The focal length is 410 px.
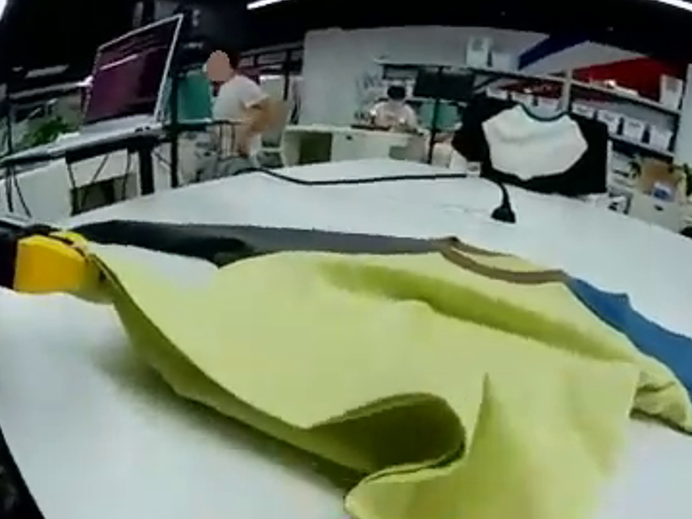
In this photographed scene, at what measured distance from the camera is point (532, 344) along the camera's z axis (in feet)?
0.738

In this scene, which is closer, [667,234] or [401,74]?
[667,234]

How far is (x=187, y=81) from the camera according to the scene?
1772 millimetres

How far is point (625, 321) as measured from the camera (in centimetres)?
25.9

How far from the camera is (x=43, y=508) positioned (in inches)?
3.99

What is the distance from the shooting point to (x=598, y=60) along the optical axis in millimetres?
3998

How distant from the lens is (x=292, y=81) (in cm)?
657.3

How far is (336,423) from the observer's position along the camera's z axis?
13.4cm

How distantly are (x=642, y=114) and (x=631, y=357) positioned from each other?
5.102 metres

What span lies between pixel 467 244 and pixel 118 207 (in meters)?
0.525

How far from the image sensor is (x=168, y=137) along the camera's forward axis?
188.0cm

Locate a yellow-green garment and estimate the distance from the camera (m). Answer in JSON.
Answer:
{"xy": [413, 361], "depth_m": 0.202}

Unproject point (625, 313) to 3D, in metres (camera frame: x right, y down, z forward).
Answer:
(0.224, 0.033, 0.270)

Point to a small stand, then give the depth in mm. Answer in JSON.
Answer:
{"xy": [500, 211], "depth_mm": 553}

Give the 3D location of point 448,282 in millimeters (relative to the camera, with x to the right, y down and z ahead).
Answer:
(68, 15, 268)

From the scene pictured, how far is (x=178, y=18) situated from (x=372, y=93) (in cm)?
568.0

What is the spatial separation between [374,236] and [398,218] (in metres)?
0.102

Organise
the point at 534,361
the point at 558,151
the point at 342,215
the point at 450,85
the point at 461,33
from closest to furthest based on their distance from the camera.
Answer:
the point at 534,361 → the point at 342,215 → the point at 558,151 → the point at 450,85 → the point at 461,33

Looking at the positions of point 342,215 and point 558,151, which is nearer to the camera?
point 342,215
